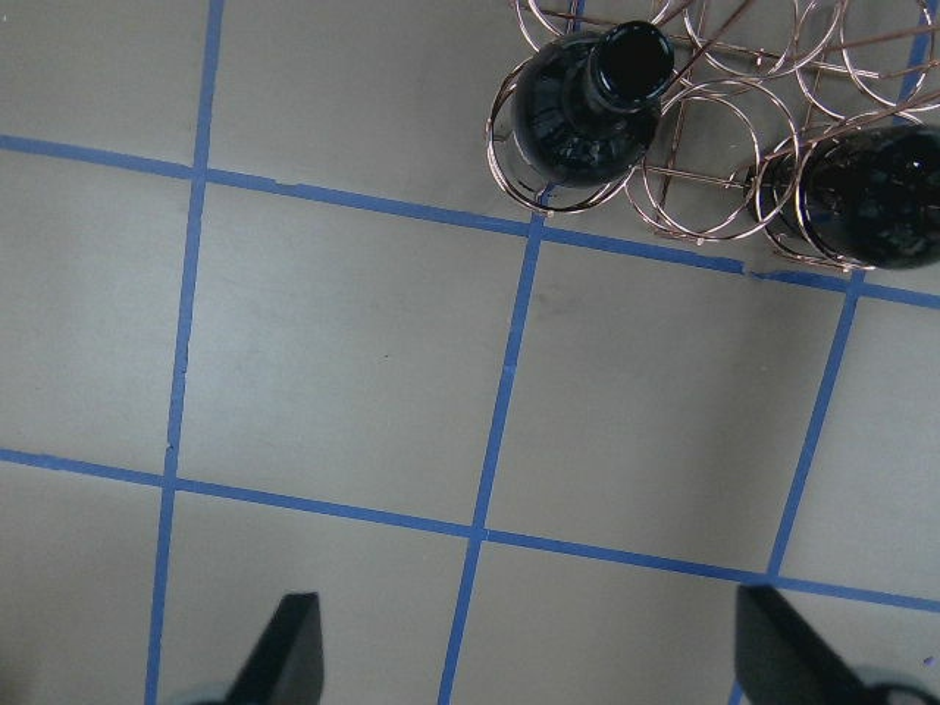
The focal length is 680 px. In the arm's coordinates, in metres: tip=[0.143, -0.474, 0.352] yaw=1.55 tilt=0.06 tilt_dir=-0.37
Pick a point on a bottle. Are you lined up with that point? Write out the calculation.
Bottle: pixel (870, 184)
Where the gripper would land: (499, 362)
Offset right in the image ≈ 0.170 m
Offset up in the image ≈ 0.111 m
Image right, in the arm's axes = (cos(yaw), sin(yaw)) = (cos(1.55), sin(1.55)) = (0.021, 1.000)
Image up, in the arm's axes = (-sin(yaw), cos(yaw)) = (-1.000, 0.021)
Move = offset right × image right + offset up × image up = 0.170 × (0.021, 1.000) + 0.111 × (-1.000, 0.021) = (-0.107, 0.172) m
Goal = tip + move = (0.143, -0.474) + (-0.107, 0.172) = (0.036, -0.302) m
Distance to move = √((-0.107)² + 0.172²) = 0.203 m
Lined up (within 0.02 m)? 0.203 ≥ 0.02, so no
